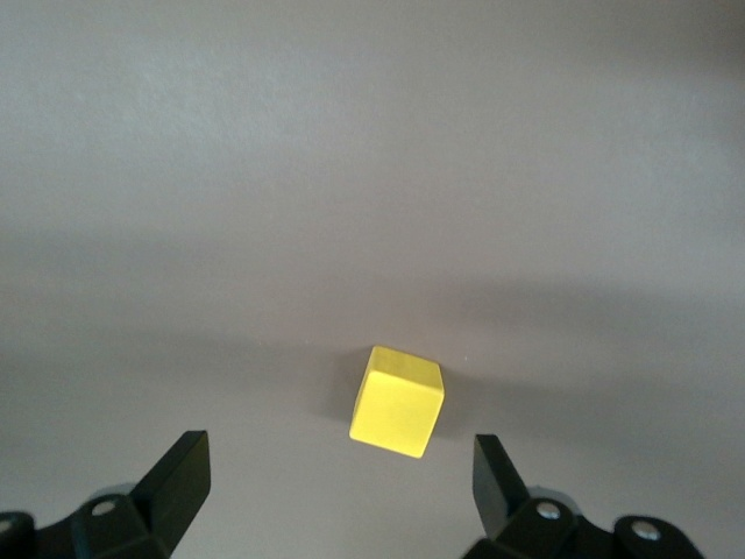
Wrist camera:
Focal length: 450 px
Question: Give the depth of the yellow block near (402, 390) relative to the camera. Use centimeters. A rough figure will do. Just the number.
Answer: 28

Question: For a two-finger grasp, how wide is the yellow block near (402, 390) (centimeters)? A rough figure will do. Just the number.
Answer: 5

